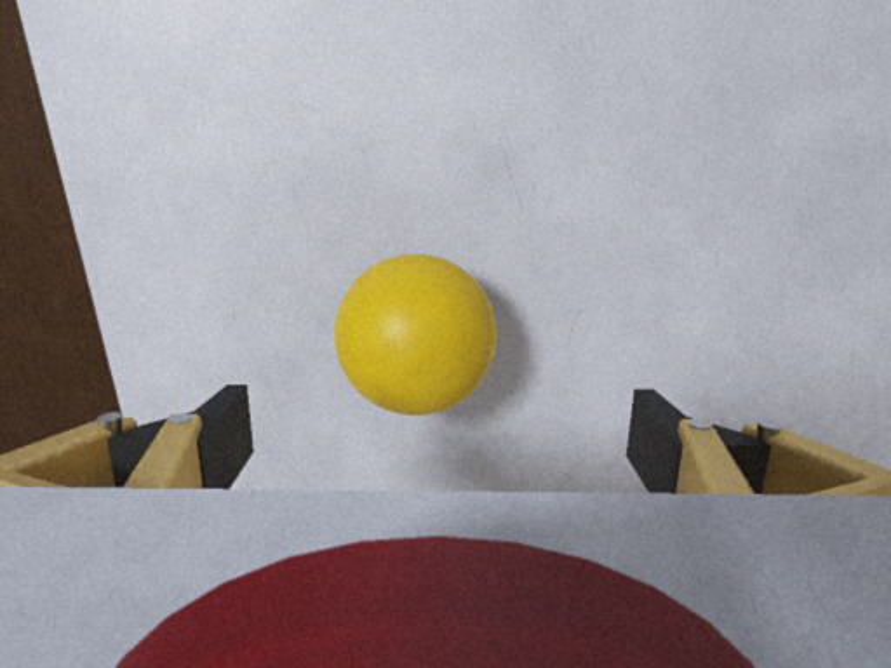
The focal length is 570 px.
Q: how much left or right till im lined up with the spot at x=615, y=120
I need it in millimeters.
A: Right: 73mm.
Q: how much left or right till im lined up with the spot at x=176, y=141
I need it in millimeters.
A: Left: 113mm.
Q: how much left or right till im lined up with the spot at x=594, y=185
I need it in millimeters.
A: Right: 67mm.
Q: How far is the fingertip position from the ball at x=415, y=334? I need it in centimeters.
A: 5.7cm.
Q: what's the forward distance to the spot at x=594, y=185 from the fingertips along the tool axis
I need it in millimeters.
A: 120mm.
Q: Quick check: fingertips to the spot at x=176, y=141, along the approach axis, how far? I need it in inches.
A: 4.7in.
